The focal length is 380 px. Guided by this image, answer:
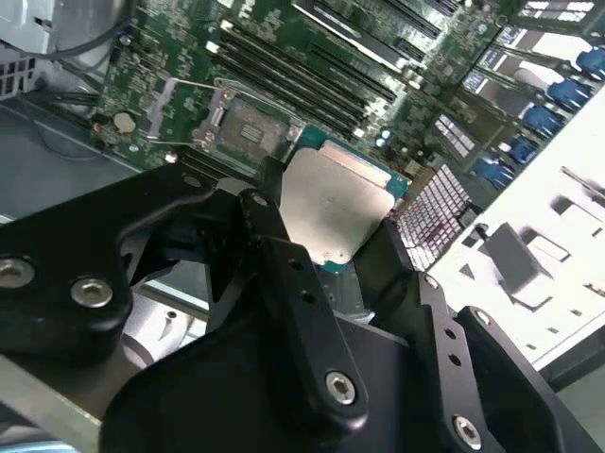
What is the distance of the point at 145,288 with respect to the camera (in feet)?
0.927

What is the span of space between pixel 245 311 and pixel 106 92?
0.351m

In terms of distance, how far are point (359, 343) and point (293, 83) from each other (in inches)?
11.90

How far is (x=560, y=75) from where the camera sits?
232 millimetres

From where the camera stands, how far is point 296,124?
1.185 ft

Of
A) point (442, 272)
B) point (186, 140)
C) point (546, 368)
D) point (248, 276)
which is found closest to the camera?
point (248, 276)

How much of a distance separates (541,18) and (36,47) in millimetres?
357

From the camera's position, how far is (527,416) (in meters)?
0.087

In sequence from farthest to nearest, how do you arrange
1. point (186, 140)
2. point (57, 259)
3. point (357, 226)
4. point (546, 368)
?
1. point (546, 368)
2. point (186, 140)
3. point (357, 226)
4. point (57, 259)

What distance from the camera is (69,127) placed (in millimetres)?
381

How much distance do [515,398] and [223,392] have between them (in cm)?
7.4

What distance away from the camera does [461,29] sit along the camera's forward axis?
0.313 metres

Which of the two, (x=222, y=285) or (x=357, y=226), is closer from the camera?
(x=222, y=285)

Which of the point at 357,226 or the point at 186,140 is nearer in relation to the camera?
the point at 357,226

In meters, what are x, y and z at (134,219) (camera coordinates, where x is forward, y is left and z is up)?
(0.081, 0.036, 0.001)

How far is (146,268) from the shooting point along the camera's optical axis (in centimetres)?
9.7

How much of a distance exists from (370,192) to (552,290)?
246 millimetres

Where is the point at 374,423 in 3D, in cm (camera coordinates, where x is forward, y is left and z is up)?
(6.6, -1.3, -3.6)

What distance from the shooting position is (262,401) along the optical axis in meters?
0.062

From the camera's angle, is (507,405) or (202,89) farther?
(202,89)

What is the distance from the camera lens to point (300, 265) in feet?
0.286

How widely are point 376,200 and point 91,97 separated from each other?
0.348m

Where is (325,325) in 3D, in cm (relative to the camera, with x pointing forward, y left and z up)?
(7.3, -0.5, -2.0)
